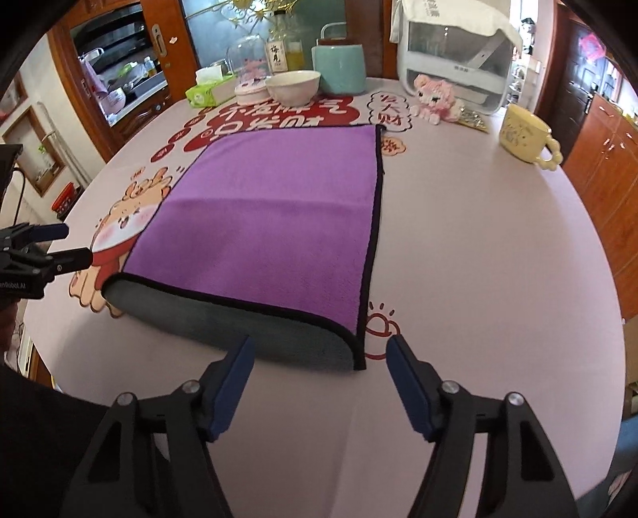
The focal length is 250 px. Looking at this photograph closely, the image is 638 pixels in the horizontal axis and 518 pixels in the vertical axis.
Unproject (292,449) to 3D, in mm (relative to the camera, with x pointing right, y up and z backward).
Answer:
(-20, -128, -144)

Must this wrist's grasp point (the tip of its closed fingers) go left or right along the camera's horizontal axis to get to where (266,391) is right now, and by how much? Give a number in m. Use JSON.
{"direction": "left", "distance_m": 0.042}

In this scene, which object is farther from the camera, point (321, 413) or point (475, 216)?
point (475, 216)

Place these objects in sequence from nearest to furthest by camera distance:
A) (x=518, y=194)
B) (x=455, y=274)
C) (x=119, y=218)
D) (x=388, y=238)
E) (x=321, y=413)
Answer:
(x=321, y=413) → (x=455, y=274) → (x=388, y=238) → (x=518, y=194) → (x=119, y=218)

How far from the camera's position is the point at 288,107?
405 mm

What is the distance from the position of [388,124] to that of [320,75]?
0.176 meters

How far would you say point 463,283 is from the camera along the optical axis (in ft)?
0.640

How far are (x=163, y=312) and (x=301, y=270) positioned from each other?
137 mm

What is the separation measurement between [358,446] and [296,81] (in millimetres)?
589

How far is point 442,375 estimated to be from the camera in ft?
0.525

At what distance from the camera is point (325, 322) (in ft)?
0.550

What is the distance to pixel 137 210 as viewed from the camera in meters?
0.294

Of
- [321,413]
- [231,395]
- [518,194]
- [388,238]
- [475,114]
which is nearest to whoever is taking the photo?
[231,395]

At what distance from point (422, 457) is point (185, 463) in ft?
0.547

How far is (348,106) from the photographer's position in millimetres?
388

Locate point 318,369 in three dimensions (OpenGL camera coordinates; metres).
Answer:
(-0.001, -0.071, -0.172)

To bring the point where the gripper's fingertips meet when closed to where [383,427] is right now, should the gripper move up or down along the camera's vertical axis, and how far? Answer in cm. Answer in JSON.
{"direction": "down", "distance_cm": 7.5}

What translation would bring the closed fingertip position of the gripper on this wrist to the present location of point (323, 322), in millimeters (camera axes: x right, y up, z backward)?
(1, 2, -38)

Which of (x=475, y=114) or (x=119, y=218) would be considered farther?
(x=475, y=114)

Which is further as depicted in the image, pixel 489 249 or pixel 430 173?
pixel 430 173

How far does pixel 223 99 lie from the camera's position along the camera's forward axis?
1.570ft

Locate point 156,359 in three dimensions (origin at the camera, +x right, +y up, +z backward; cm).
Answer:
(-15.4, -8.1, -18.2)

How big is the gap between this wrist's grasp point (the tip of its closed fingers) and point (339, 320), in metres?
0.059

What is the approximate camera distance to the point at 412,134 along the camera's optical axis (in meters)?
0.323

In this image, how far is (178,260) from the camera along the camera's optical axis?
230 mm

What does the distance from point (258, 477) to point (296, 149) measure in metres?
0.371

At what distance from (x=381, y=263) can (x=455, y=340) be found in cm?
9.4
